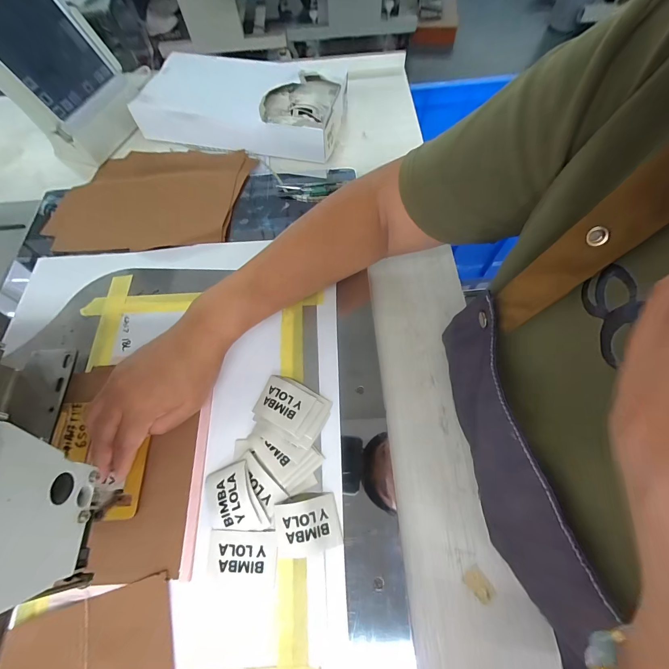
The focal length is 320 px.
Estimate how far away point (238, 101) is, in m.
0.477
